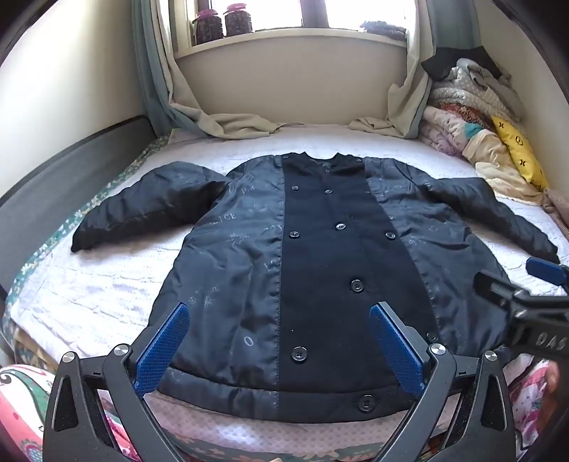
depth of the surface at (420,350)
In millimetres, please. 64
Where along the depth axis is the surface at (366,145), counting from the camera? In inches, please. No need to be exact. 27
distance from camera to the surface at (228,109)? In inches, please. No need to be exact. 37
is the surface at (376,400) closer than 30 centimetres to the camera Yep
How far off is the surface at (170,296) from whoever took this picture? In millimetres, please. 206
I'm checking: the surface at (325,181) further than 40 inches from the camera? Nope
